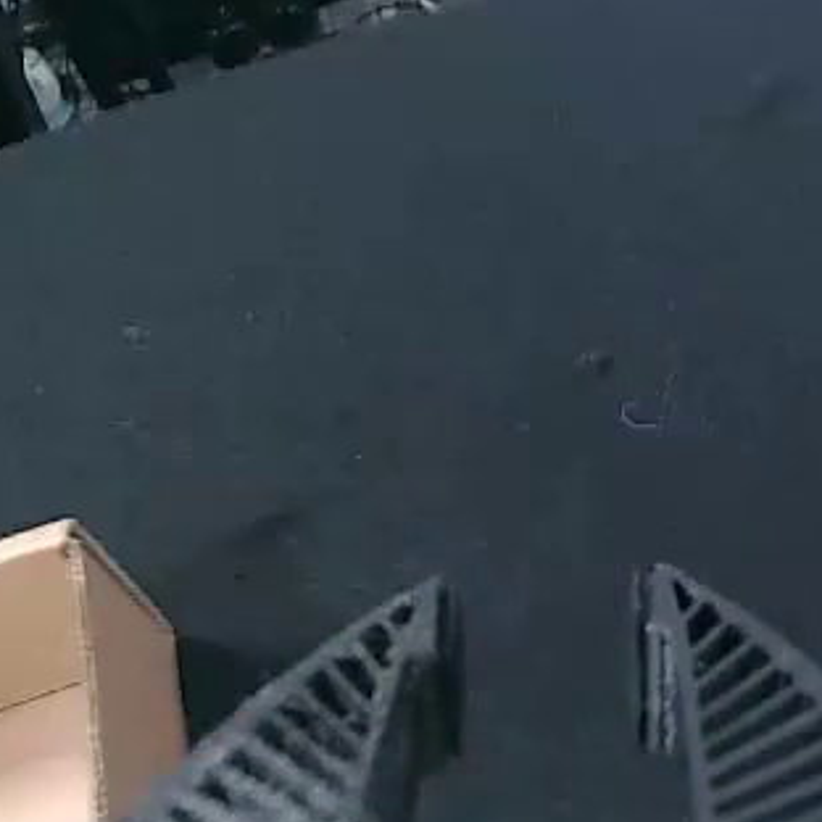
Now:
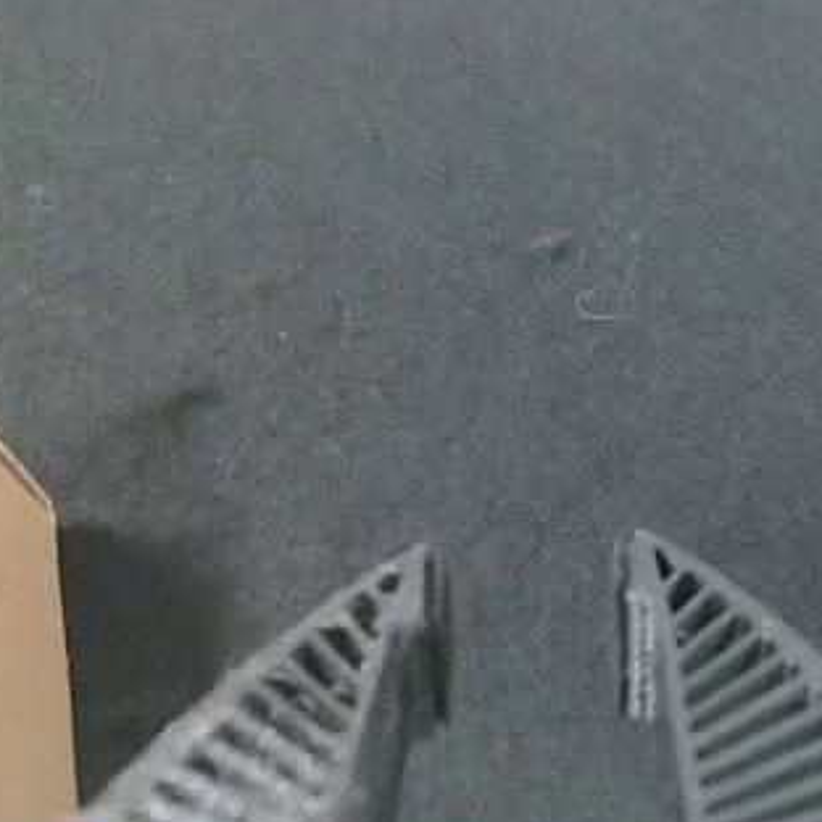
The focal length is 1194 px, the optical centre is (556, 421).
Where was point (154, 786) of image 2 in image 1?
on the gripper
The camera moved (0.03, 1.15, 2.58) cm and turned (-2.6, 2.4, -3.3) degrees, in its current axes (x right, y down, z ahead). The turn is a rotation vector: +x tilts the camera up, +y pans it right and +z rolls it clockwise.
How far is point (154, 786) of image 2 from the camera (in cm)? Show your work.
Same point in image 1: it moves with the camera, so can't triangulate
Depth ≈ 8.9 cm
